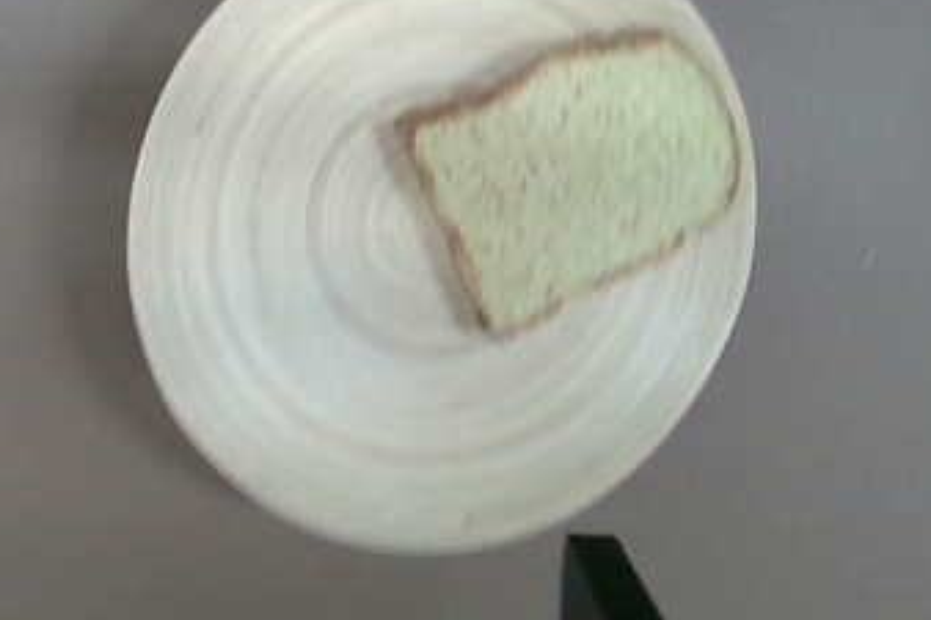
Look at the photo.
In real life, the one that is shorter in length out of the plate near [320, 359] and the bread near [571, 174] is the bread.
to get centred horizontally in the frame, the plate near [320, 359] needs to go right.
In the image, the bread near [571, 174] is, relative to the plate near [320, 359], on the right.
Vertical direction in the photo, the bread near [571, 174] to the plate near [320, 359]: down.
